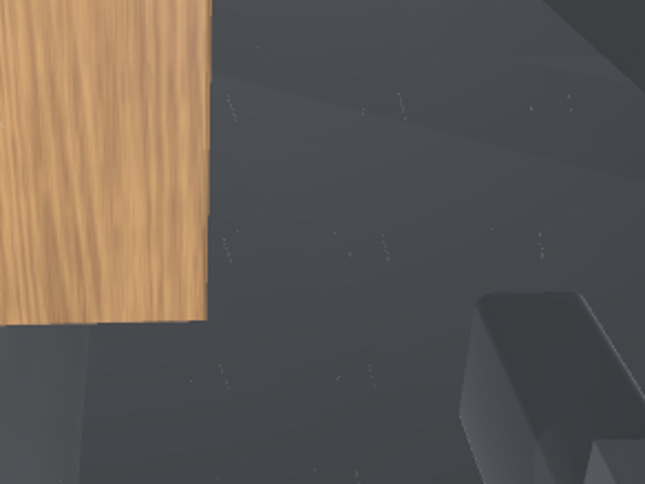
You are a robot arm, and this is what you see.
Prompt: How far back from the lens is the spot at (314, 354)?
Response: 1.53 metres

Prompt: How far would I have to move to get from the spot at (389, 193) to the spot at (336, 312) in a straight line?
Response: 0.21 metres

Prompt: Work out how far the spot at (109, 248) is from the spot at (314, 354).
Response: 1.12 metres

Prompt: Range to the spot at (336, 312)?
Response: 1.50 metres

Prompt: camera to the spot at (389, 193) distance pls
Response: 1.40 metres

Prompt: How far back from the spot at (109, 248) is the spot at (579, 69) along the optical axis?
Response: 0.91 metres

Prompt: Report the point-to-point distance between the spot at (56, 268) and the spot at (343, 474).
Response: 1.31 metres

